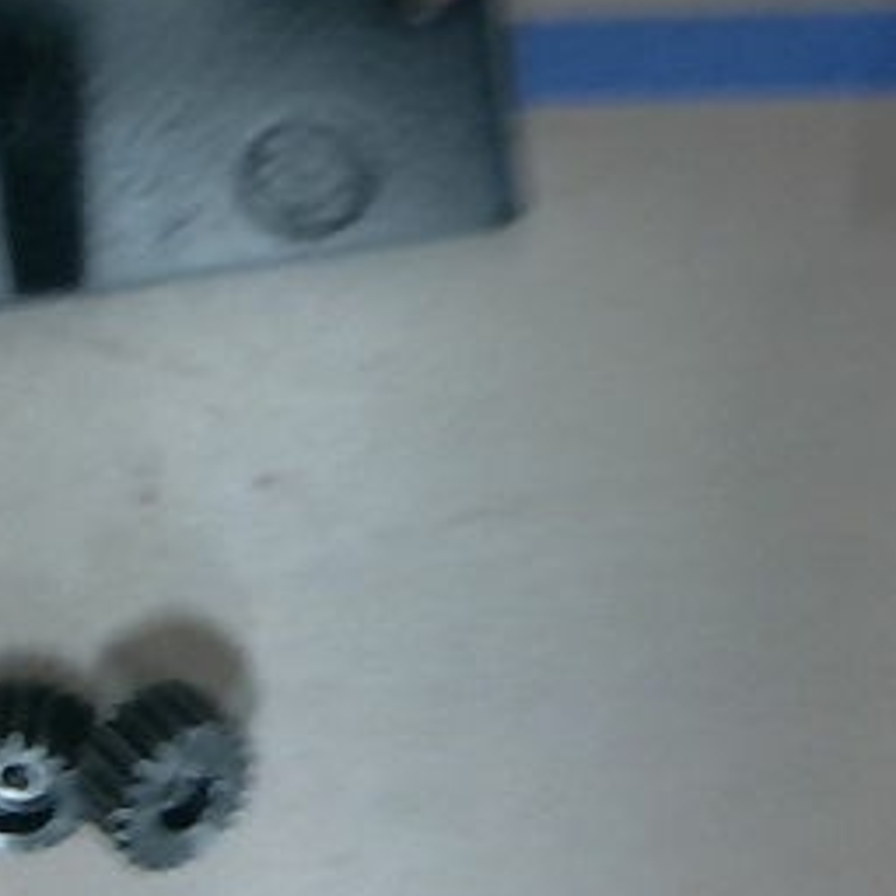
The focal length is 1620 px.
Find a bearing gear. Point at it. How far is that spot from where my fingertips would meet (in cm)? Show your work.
Where the fingertips would meet: pixel (443, 819), depth ≈ 16.0 cm
Bearing gear: pixel (162, 771), depth ≈ 20.7 cm
Forward = object depth - fingertip depth = 20.7 - 16.0 = 4.7 cm
Right of the fingertips ≈ -3.2 cm
Down from the fingertips ≈ 1.1 cm
Distance = √(forward² + right² + down²) = √(4.7² + (-3.2)² + 1.1²) = 5.8 cm
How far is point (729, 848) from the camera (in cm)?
22.9
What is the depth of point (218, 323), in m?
0.188
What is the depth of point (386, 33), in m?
0.162
